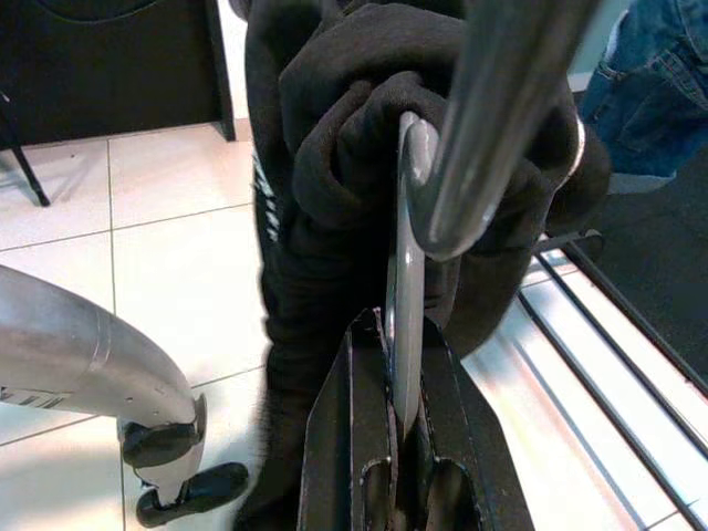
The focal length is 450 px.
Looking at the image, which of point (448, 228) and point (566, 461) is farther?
point (566, 461)

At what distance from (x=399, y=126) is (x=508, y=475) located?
6.0 cm

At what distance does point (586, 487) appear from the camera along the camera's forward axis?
818 millimetres

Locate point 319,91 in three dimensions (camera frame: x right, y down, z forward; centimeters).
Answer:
(-0.8, -4.0, 10.7)

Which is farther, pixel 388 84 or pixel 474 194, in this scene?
pixel 388 84

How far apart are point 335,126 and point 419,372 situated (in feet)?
0.174

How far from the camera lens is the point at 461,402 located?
7.2 centimetres

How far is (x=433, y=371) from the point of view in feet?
0.251

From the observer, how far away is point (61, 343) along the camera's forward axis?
351mm

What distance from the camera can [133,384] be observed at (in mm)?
420

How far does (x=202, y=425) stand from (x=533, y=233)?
52.3 centimetres

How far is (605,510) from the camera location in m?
0.794

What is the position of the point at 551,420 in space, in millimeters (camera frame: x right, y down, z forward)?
(400, 324, 903)

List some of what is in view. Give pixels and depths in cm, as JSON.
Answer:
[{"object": "grey bar", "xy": [405, 332], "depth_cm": 7.1}]

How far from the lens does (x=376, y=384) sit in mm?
72

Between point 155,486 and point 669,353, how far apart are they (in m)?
1.088

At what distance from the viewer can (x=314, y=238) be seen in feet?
0.382

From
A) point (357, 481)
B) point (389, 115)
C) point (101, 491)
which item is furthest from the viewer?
point (101, 491)
